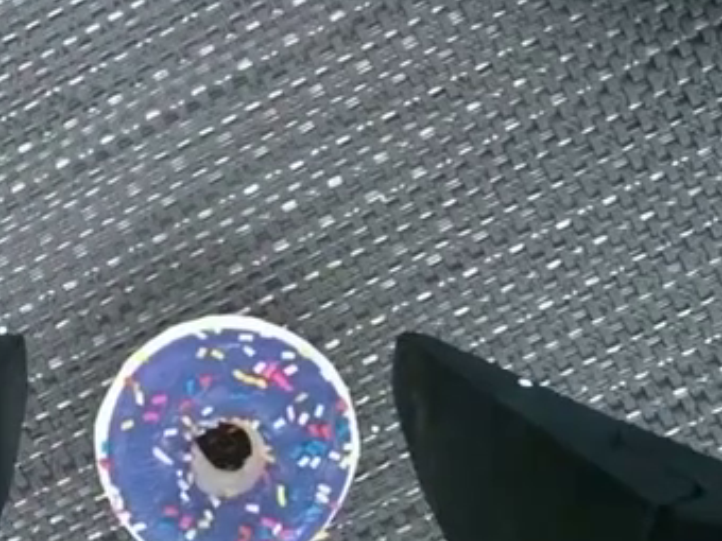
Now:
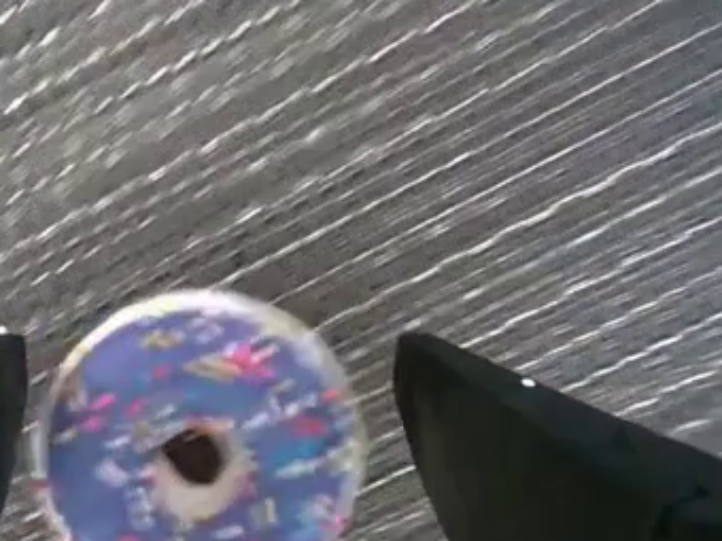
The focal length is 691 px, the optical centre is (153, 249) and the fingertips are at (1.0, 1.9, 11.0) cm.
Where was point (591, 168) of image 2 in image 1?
[555, 209]
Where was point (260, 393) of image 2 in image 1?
[280, 402]
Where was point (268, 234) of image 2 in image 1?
[297, 263]
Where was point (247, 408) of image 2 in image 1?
[269, 413]
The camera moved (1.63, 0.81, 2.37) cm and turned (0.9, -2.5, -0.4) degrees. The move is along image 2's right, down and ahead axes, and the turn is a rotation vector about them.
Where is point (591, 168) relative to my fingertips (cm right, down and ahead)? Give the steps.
In image 1: (555, 209)
Lens distortion: small
Corrected for the turn = (555, 209) rotated by (-0.9, 2.5, 0.4) degrees = (596, 222)
Disparity in y = 222 − 168 = 54 px
Pixels from centre = 222 − 249 = -27 px
Depth = (focal length × move down − pixels from centre × move ahead) / disparity = (691 × 0.81 − (-27) × 2.37) / 54 = (559.71 − (-63.99)) / 54 = 623.7 / 54 = 11.6 cm
Right of the camera = (x − centre x) × depth / focal length = (591 − 153) × 11.6 / 691 = 7.4 cm
Down from the camera = (y − centre y) × depth / focal length = (168 − 249) × 11.6 / 691 = -1.4 cm
Offset = (right, down, depth) − fingertips = (7.4, -1.4, 11.6) − (1.0, 1.9, 11.0) = (6.4, -3.3, 0.6) cm
Between the fingers? no
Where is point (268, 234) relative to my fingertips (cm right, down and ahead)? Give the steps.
In image 1: (297, 263)
Lens distortion: small
Corrected for the turn = (297, 263) rotated by (-0.9, 2.5, 0.4) degrees = (329, 275)
Disparity in x = 329 − 268 = 61 px
Pixels from centre = 329 − 153 = 176 px
Depth = (focal length × move right − pixels from centre × move ahead) / disparity = (691 × 1.63 − 176 × 2.37) / 61 = (1126.33 − 417.12) / 61 = 709.21 / 61 = 11.6 cm
Right of the camera = (x − centre x) × depth / focal length = (268 − 153) × 11.6 / 691 = 1.9 cm
Down from the camera = (y − centre y) × depth / focal length = (234 − 249) × 11.6 / 691 = -0.3 cm
Offset = (right, down, depth) − fingertips = (1.9, -0.3, 11.6) − (1.0, 1.9, 11.0) = (0.9, -2.2, 0.6) cm
Between the fingers? maybe
